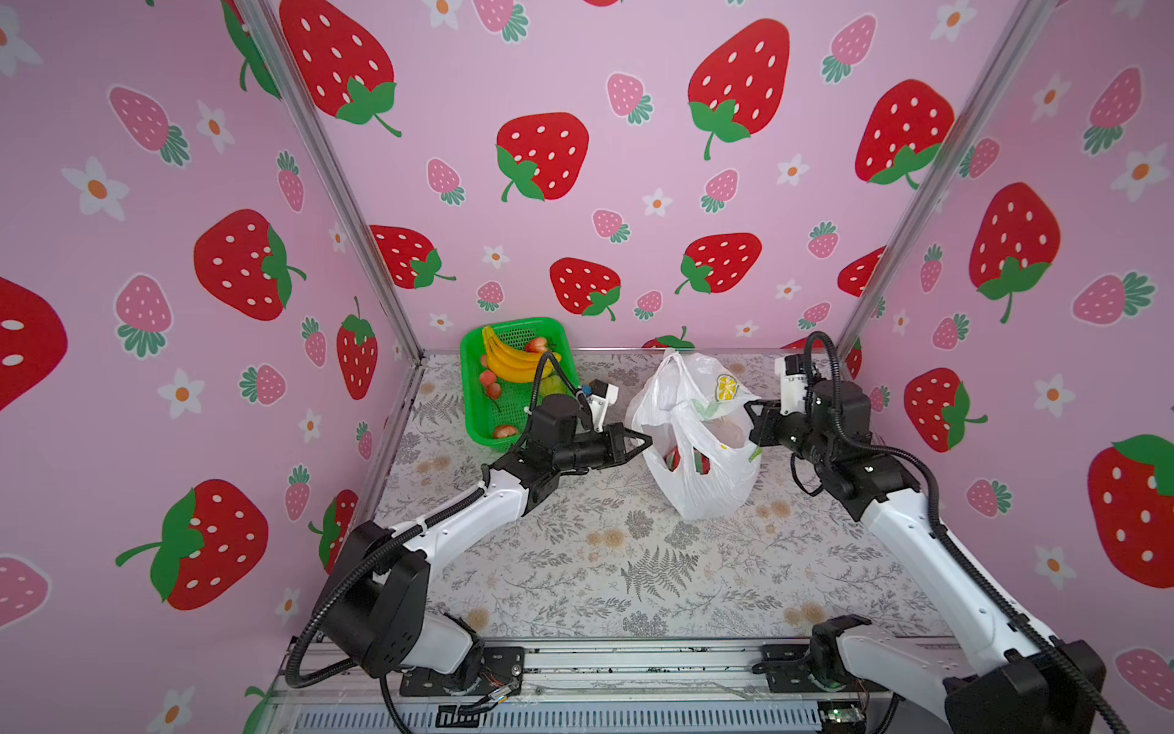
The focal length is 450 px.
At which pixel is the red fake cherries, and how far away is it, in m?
(488, 378), 1.133 m
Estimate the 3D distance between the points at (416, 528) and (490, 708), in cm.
43.5
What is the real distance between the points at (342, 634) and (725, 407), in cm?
63.0
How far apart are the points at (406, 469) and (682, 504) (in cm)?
62.0
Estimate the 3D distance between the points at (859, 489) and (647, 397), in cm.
35.2
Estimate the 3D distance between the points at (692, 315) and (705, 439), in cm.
50.4
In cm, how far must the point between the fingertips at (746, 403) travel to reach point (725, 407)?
3.7
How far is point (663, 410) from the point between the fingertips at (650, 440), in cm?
6.2
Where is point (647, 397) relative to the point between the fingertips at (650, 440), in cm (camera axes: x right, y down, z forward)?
-0.5, -7.6, -0.6
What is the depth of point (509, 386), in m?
1.161
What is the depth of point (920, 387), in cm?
96.6
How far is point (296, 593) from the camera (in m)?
0.794
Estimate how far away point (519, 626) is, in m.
0.805
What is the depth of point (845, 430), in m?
0.567
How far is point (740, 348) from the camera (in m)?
1.283
